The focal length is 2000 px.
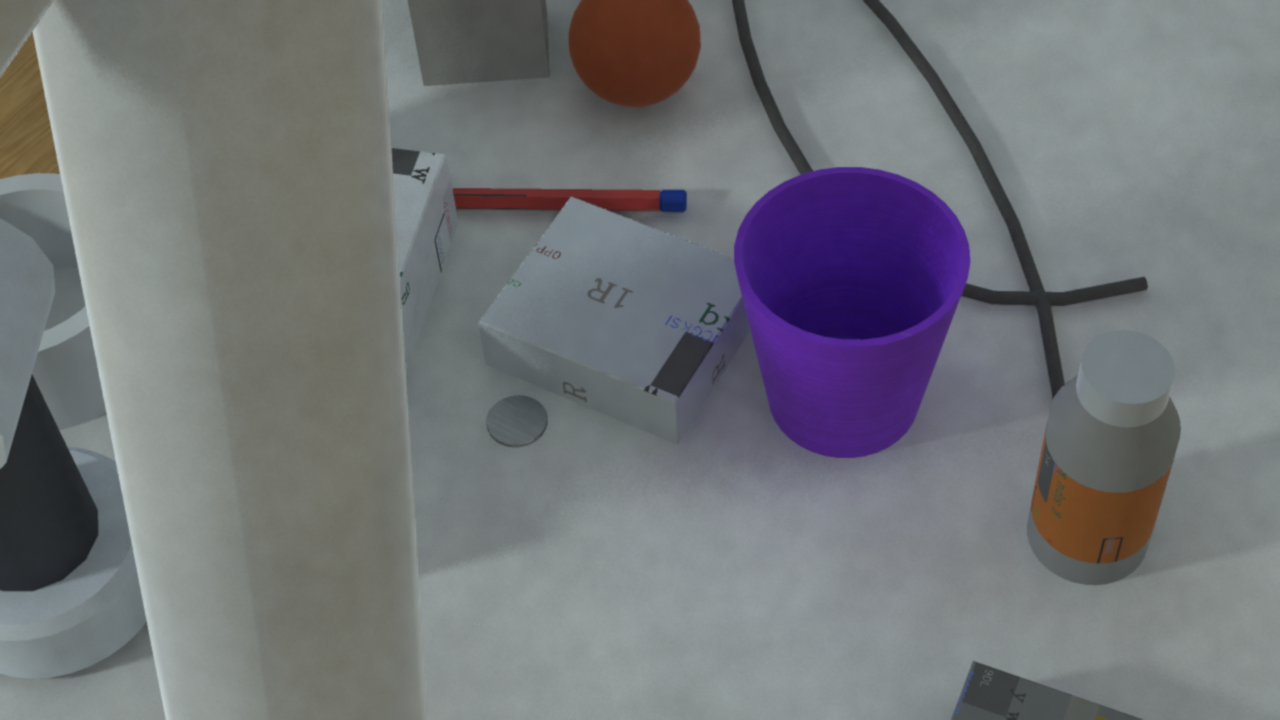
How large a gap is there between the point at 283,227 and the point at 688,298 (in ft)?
1.38

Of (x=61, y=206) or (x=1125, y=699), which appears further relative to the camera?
(x=61, y=206)

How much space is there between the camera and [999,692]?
2.171 feet

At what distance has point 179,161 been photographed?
342mm

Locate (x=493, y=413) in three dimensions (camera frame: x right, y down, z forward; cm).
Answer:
(-5.7, 2.1, 77.1)

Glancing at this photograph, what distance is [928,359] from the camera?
709 millimetres

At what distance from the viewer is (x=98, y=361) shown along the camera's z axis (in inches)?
15.68

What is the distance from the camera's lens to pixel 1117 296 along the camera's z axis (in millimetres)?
794

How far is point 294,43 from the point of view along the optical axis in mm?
335

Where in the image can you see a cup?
(849, 287)

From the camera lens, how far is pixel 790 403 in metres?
0.73

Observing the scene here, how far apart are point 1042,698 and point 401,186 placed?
318 mm

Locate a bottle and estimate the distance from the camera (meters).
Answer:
[1105, 460], 0.657 meters

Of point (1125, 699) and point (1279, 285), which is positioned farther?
point (1279, 285)

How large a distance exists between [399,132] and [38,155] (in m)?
1.05

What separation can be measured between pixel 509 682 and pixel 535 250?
177 mm

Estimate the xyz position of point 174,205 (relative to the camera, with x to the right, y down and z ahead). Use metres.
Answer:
(-0.081, -0.027, 0.349)

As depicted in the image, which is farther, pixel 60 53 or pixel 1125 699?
pixel 1125 699

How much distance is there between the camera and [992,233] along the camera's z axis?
0.82 meters
